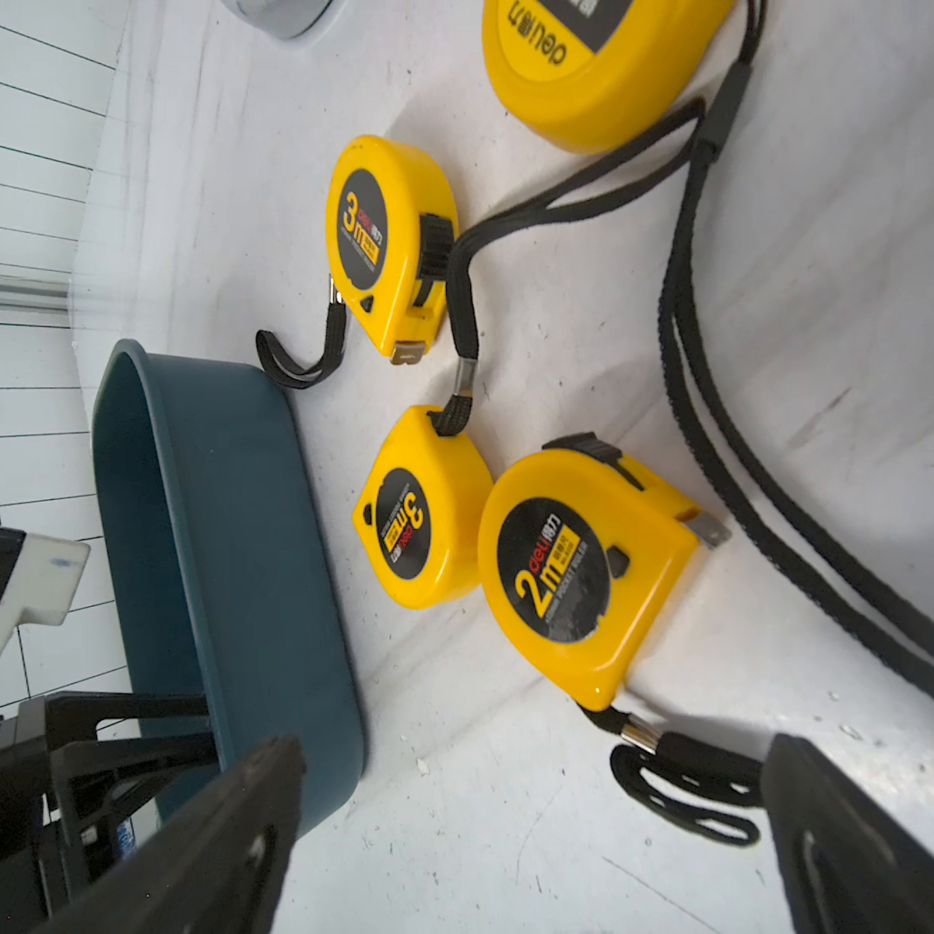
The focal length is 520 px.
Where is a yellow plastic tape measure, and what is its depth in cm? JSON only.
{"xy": [591, 66], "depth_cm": 10.9}
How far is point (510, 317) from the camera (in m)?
0.169
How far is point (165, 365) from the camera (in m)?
0.236
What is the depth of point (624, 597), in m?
0.120
